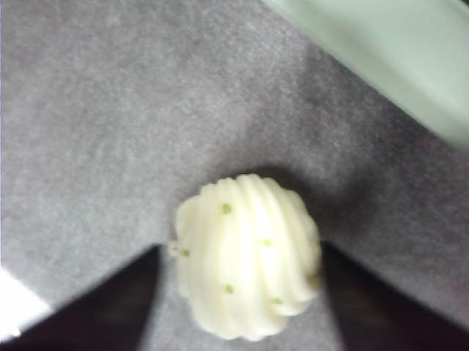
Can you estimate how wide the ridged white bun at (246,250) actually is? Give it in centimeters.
I'd estimate 4.8 centimeters.
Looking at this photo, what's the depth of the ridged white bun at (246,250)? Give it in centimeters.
About 10.1 centimeters from the camera.
